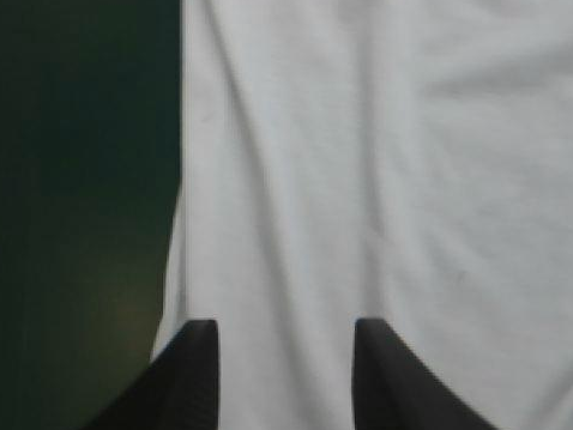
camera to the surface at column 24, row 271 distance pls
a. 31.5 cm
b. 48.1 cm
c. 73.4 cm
a
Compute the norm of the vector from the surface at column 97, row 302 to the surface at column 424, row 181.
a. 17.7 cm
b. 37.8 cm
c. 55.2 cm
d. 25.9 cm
a
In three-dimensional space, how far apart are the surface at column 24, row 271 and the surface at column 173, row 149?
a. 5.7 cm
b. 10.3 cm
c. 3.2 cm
b
